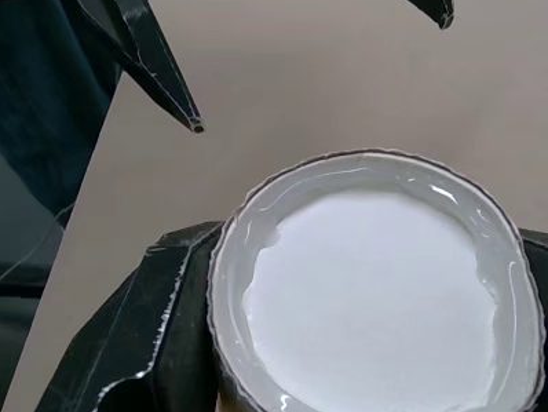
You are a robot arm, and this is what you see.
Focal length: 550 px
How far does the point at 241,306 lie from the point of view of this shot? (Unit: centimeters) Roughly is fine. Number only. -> 8
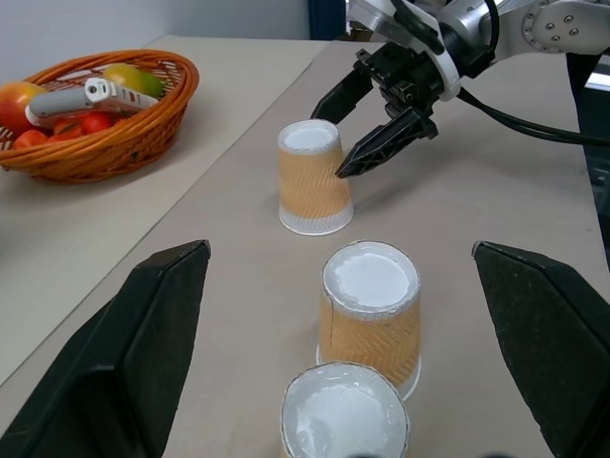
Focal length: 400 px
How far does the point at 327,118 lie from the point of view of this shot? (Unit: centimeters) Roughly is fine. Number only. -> 37
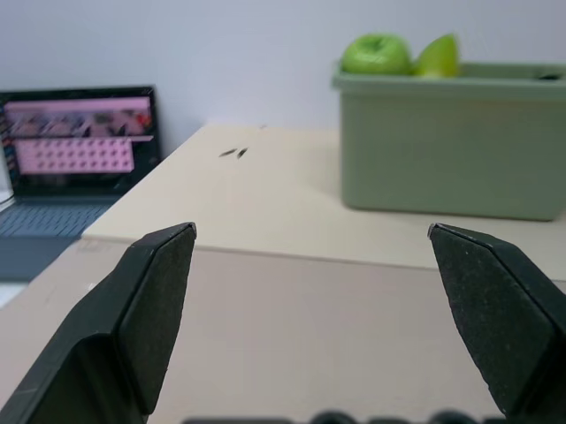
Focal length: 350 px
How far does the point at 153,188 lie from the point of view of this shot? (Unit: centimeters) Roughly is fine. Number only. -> 48
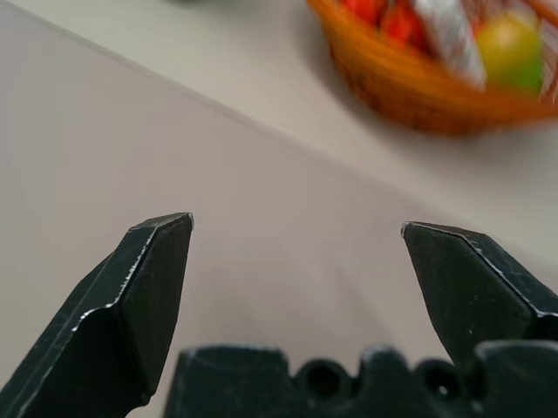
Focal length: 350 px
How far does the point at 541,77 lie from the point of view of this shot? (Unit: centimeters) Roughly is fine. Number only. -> 28
